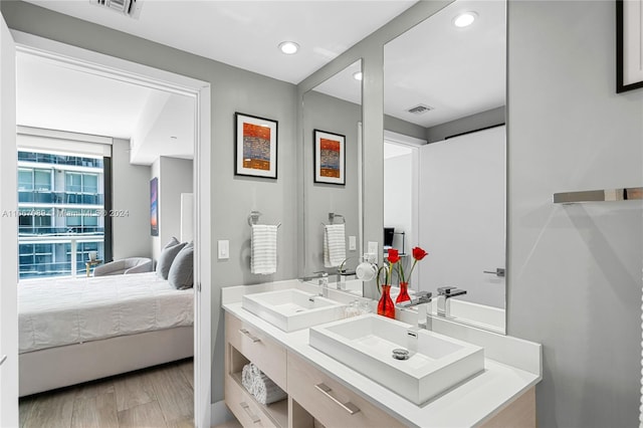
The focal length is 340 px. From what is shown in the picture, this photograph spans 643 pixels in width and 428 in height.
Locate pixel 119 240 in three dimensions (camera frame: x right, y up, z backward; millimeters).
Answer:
(-2936, -386, -4879)

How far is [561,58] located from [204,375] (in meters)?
2.40

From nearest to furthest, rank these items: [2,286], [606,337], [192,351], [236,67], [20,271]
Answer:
1. [606,337]
2. [2,286]
3. [236,67]
4. [192,351]
5. [20,271]

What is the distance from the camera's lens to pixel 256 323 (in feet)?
5.85

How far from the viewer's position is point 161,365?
3.15 meters

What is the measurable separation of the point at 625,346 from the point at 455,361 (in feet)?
1.55

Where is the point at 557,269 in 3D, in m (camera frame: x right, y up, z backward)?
(0.79, -0.19, -1.13)

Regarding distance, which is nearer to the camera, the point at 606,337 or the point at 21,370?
the point at 606,337

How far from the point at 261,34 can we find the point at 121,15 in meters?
0.69

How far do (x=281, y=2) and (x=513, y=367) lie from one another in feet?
5.99

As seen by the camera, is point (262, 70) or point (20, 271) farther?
point (20, 271)

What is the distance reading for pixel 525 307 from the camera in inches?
47.8

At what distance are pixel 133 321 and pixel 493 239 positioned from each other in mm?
2912

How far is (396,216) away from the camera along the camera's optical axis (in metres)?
1.75

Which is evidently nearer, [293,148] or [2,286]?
[2,286]

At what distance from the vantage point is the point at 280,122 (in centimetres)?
241

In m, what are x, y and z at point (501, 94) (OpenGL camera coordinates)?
(0.69, 0.46, -1.29)

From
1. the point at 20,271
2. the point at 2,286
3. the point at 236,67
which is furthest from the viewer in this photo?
the point at 20,271

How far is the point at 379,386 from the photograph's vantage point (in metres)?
1.10

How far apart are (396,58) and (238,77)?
1.07 meters

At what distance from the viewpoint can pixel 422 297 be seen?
1.53 m

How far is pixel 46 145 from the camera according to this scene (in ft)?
13.9

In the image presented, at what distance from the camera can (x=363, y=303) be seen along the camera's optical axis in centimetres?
184
